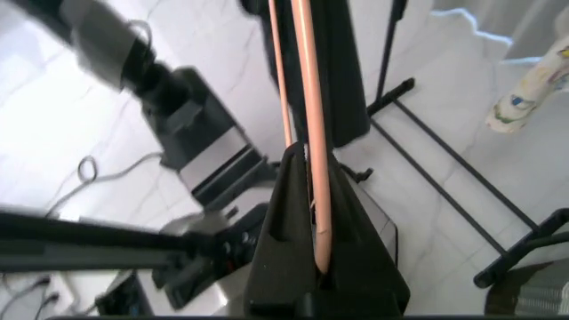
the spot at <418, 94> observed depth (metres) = 1.241
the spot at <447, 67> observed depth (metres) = 1.266
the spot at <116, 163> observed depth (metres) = 1.323
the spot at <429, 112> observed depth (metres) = 1.196
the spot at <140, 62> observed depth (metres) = 0.453
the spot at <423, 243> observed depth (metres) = 1.007
